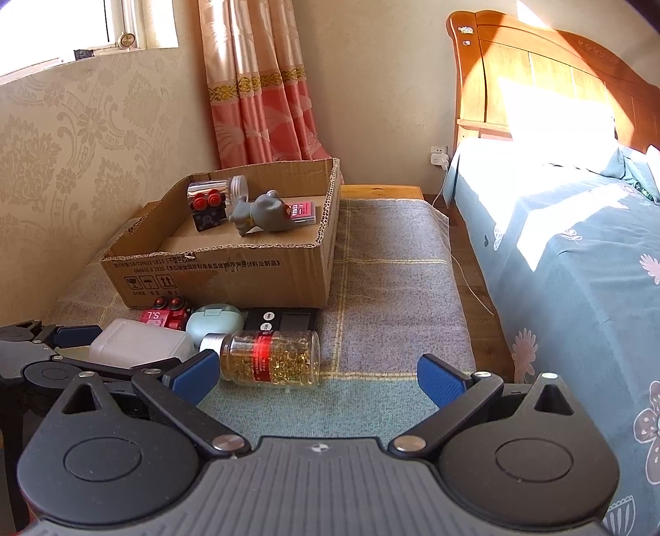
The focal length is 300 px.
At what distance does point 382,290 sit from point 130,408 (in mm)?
277

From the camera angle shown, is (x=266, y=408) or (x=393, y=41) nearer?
(x=266, y=408)

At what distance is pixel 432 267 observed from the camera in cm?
34.1

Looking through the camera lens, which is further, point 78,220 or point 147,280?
point 78,220

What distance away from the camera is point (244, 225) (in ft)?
1.225

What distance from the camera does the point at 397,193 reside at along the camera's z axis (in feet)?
1.620

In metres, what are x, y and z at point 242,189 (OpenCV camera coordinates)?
(-0.119, -0.144, 0.451)

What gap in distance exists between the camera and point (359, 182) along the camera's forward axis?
4.978 ft

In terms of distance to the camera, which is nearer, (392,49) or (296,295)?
(296,295)

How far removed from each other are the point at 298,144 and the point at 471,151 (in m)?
0.687

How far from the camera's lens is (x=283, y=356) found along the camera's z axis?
0.219 metres

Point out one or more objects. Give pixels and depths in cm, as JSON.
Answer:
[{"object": "white plastic bottle", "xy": [140, 344], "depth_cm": 22.4}, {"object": "cardboard box", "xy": [231, 276], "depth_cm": 27.9}, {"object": "pink curtain", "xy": [256, 90], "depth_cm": 80.3}, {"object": "bed", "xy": [578, 255], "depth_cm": 48.8}, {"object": "capsule bottle", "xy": [272, 359], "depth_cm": 21.8}, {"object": "small red card pack", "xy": [303, 210], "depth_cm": 41.1}]

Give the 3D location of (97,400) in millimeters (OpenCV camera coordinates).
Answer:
(-61, 33, 64)

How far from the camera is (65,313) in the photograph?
0.332m

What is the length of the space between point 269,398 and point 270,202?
21.9 cm

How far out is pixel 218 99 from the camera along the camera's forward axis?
2.579 ft

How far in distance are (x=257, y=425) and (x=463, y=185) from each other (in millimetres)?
1238

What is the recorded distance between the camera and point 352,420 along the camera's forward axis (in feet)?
0.710
